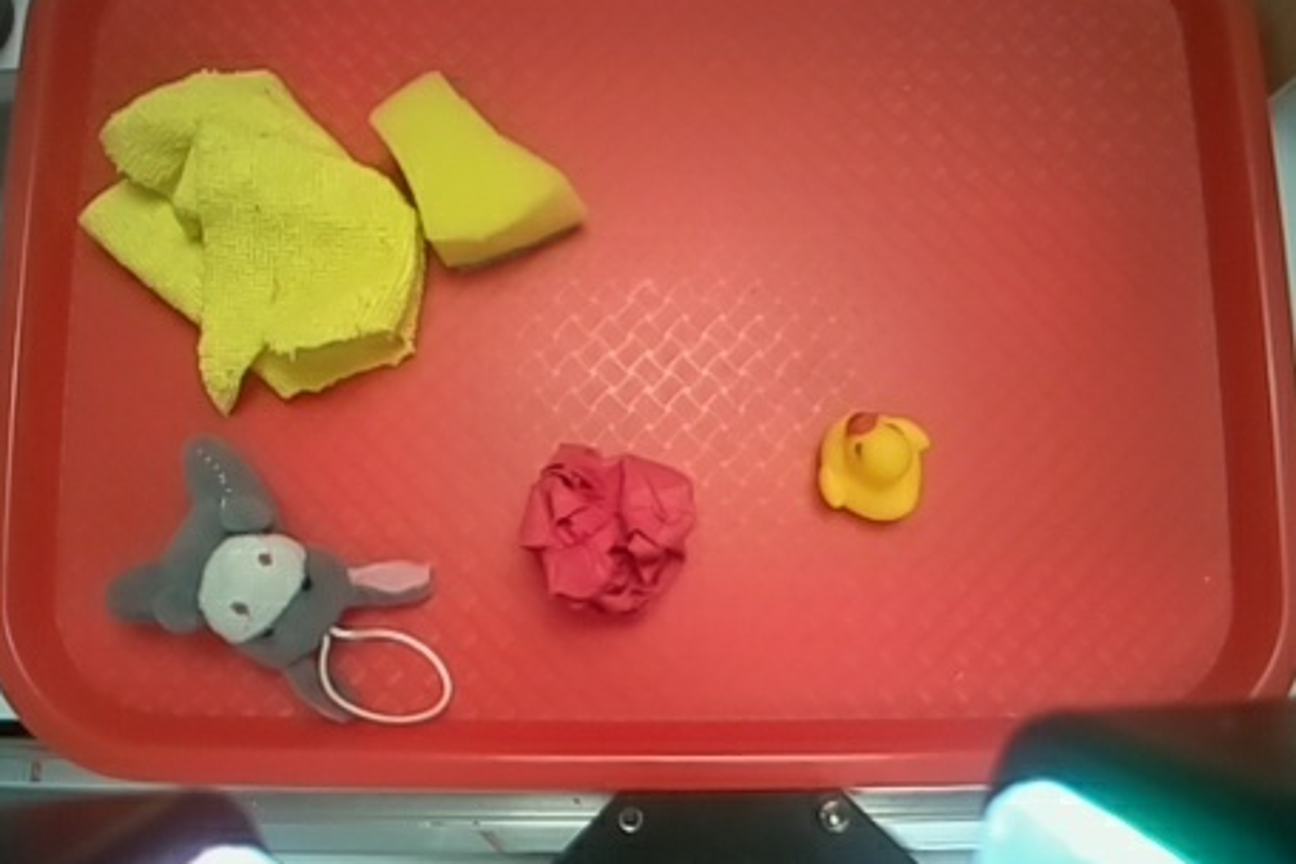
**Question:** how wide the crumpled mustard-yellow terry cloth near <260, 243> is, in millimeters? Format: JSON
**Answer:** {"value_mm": 100}

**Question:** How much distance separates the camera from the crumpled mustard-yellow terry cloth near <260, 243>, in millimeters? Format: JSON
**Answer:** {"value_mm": 265}

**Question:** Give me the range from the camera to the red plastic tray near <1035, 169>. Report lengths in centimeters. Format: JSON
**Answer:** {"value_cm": 30.3}

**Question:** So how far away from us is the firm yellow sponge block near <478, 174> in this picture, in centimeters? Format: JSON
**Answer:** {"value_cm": 26.8}

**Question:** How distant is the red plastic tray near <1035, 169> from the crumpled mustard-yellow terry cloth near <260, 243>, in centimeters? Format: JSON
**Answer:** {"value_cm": 24.5}

